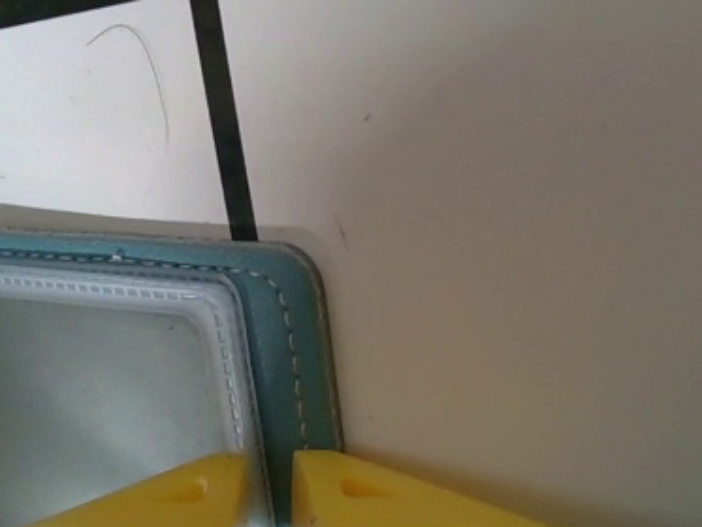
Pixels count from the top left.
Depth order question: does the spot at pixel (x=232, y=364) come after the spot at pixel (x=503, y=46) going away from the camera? Yes
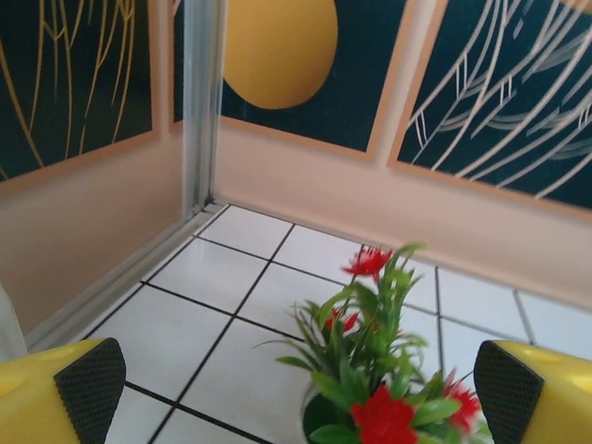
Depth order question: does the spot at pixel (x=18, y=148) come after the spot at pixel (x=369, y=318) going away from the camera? Yes
